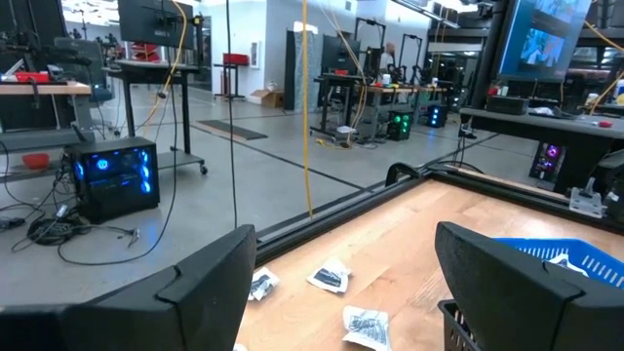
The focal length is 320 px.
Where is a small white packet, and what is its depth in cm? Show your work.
Pixel: (365, 322)
Edge pixels: (346, 327), (387, 329)
Apparent size = sqrt((387 - 346)**2 + (329 - 327)**2) = 41 px
Real size ~ 4.2 cm
Distance from the camera = focal length * real size / apparent size = 320 * 4.2 / 41 = 32.8 cm
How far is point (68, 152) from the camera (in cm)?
171.4
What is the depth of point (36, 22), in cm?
217.5
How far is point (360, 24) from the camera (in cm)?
431.0
